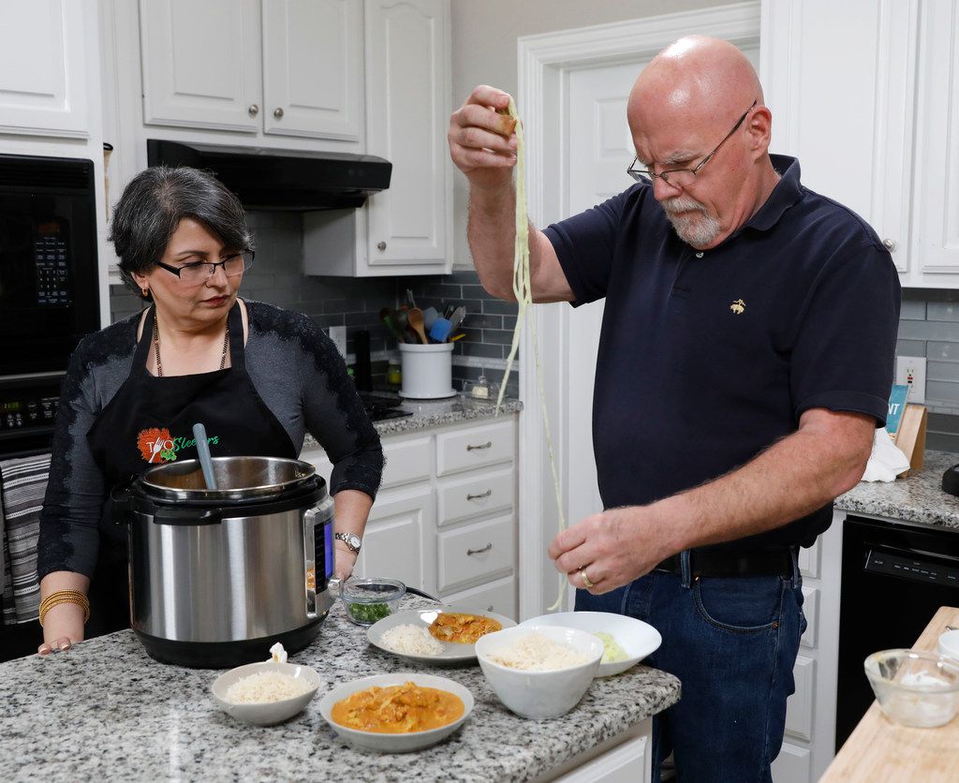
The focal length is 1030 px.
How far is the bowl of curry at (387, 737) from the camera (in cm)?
124.0
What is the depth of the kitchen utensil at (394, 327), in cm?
410.5
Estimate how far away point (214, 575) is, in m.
1.401
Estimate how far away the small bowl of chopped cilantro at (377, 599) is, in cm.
167.0
